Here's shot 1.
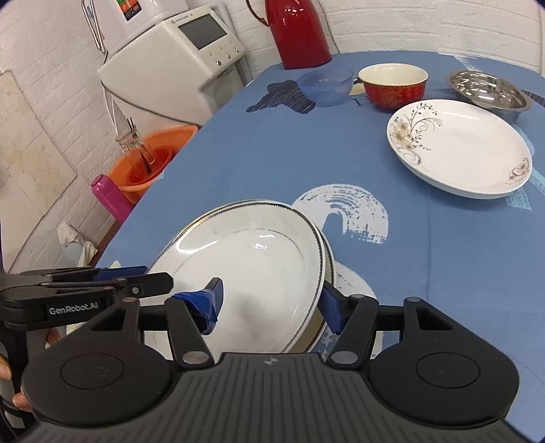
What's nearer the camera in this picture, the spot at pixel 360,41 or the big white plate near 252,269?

The big white plate near 252,269.

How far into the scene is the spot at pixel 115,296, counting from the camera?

~14.0 cm.

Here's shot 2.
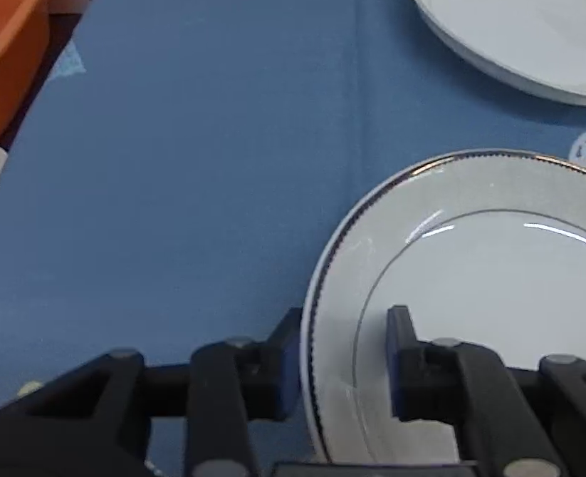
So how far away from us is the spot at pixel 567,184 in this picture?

~19.1 cm.

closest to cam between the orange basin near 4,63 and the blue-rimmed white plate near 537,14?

The blue-rimmed white plate.

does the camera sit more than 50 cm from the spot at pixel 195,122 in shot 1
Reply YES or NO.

YES.

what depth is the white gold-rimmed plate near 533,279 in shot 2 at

~18.4 cm.

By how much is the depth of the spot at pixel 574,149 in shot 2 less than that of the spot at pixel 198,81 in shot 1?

34.6 cm.

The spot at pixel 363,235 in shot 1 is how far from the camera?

~21.7 cm.

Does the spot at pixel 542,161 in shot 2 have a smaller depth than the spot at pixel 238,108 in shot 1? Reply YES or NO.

YES.

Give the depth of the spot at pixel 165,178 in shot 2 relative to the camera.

~23.0 cm.

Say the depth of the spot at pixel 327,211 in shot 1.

~24.8 cm.

